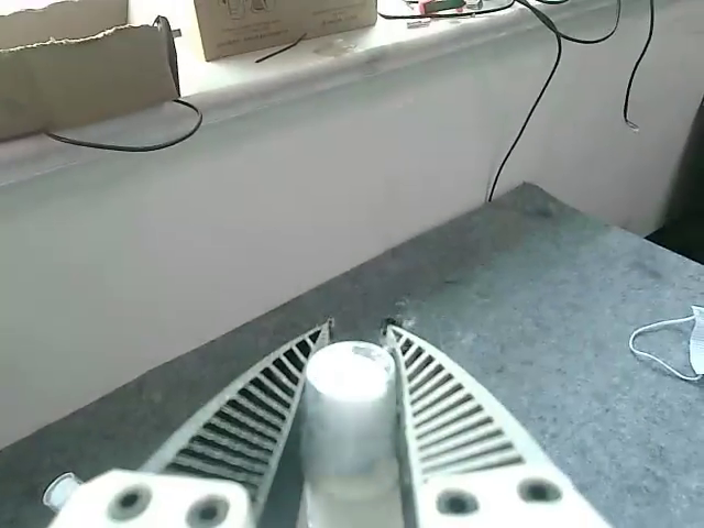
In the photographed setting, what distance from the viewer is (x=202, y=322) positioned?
0.518 metres

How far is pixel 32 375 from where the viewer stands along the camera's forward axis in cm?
43.5

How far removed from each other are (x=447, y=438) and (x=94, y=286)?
417 millimetres

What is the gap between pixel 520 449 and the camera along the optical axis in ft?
0.274

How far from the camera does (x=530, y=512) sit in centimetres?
7.0

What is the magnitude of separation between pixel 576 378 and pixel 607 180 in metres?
0.571

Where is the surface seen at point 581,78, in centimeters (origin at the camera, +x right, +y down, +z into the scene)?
(32.7, -26.3, 70.8)

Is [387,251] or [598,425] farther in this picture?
[387,251]

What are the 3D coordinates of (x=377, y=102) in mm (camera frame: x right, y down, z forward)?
(28, -167, 515)

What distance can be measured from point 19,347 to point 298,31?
36.7 cm

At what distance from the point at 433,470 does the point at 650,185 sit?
3.722ft

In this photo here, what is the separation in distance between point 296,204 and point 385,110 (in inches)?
5.40

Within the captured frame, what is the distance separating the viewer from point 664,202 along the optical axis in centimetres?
111.7

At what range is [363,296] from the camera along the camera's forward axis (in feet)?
1.886

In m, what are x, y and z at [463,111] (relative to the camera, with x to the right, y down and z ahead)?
(0.135, -0.183, 0.598)

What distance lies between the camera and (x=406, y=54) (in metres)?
0.478

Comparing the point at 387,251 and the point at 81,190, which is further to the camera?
the point at 387,251

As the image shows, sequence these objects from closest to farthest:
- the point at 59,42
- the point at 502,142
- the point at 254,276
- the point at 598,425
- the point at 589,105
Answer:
the point at 59,42, the point at 598,425, the point at 254,276, the point at 502,142, the point at 589,105

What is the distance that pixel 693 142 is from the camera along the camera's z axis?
1055 millimetres

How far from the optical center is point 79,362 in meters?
0.457

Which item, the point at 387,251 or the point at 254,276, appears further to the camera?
the point at 387,251

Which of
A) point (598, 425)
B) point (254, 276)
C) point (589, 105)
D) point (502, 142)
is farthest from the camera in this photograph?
point (589, 105)

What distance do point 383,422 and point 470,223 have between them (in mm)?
598
